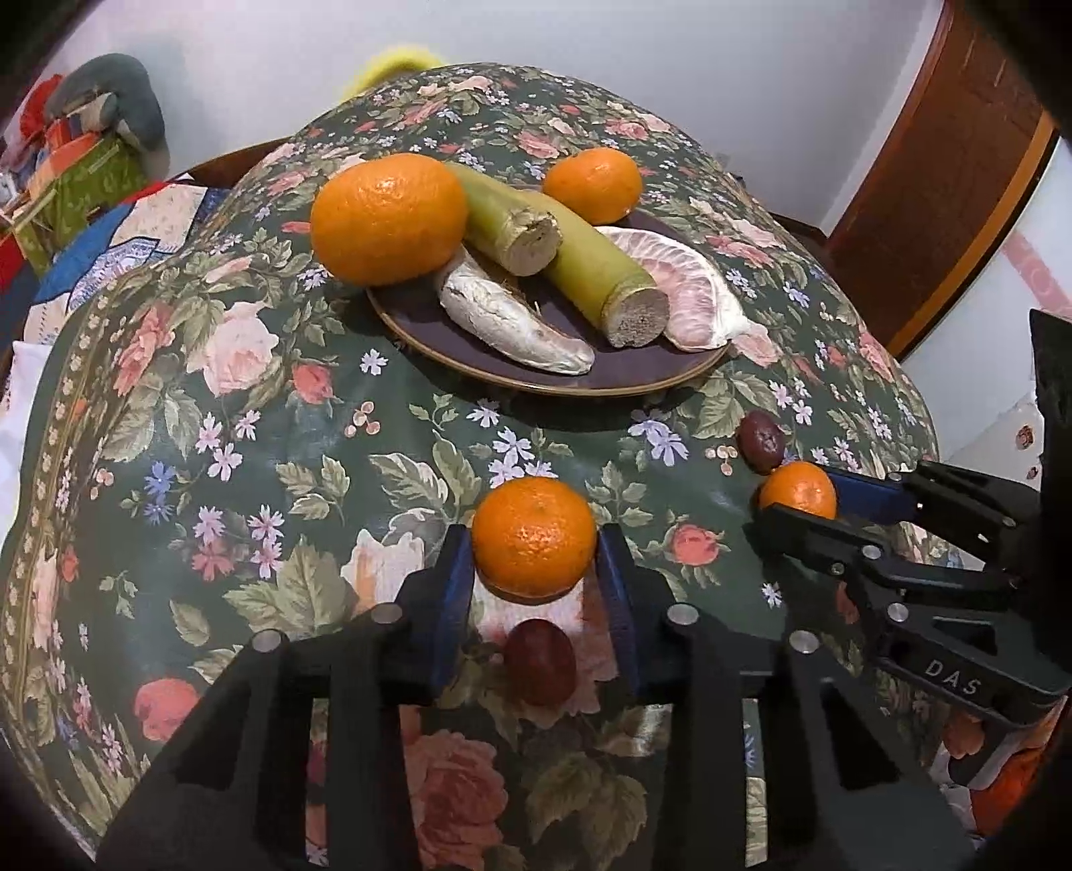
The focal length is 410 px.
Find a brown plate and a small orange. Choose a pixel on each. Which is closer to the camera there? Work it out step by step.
Brown plate: at (470, 366), depth ≈ 14.4 cm
Small orange: at (534, 537), depth ≈ 10.6 cm
Depths: 10.6 < 14.4
Closer: small orange
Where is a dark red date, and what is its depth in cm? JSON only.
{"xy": [540, 660], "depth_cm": 9.7}
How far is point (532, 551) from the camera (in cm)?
10.5
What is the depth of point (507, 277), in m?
0.180
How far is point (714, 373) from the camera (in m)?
0.189
